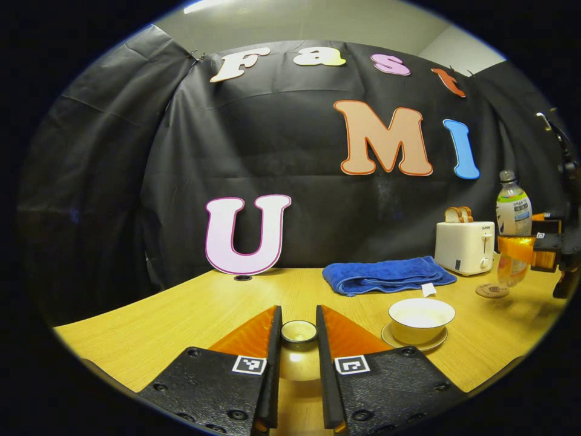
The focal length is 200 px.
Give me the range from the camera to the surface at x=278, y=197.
around 26.8 inches
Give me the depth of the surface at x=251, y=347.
around 2.9 inches
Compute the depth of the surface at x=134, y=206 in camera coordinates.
around 23.7 inches
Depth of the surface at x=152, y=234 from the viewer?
around 25.5 inches
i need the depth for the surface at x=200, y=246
around 26.7 inches
